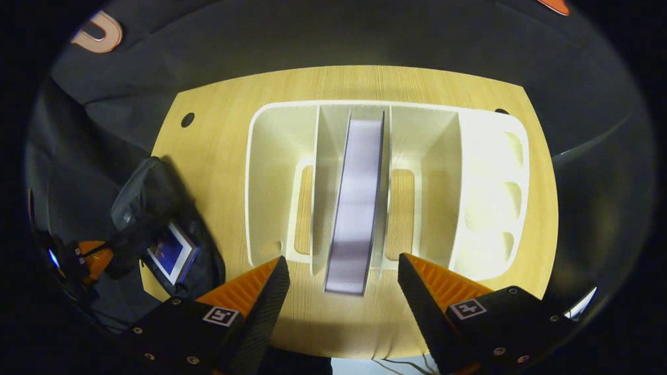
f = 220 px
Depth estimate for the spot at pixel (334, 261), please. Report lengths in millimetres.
142 millimetres.
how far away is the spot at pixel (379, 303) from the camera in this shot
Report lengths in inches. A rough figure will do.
13 inches.
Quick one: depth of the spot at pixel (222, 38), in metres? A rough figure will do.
0.29 metres.
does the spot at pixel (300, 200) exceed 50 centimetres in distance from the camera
No.
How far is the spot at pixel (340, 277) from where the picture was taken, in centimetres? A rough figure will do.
14 centimetres.
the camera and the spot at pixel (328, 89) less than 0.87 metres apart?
Yes.
